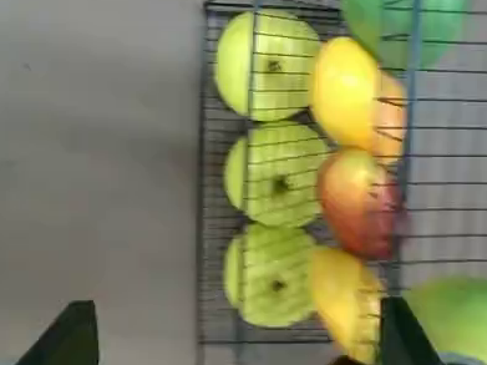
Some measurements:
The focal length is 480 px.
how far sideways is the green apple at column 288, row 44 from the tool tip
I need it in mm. right: 25 mm
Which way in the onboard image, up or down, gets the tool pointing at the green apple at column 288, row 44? up
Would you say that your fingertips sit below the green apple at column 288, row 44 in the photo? yes
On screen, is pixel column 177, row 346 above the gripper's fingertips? no
